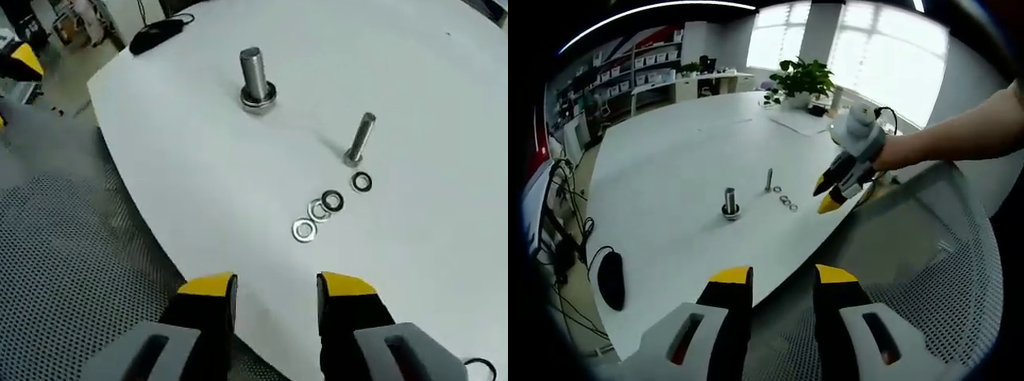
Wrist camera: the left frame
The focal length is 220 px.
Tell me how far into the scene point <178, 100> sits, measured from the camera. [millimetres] about 245 mm
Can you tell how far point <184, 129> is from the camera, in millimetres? about 226 mm
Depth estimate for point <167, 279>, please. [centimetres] about 18.4 cm
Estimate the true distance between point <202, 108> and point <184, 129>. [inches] about 1.2 in
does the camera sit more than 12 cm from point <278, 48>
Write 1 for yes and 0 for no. 1
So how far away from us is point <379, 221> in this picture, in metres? about 0.161 m
